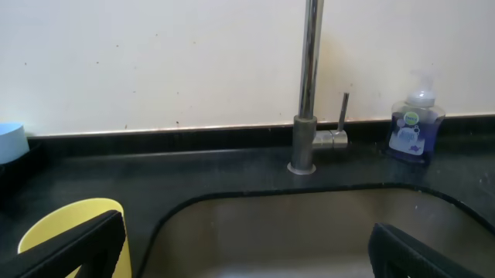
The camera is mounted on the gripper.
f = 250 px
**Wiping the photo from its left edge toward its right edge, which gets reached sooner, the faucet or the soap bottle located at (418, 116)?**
the faucet

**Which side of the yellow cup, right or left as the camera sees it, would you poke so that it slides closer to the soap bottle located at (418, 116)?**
left

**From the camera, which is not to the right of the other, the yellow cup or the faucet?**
the yellow cup

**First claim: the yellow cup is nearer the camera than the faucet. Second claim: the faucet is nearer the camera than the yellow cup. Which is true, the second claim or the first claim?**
the first claim

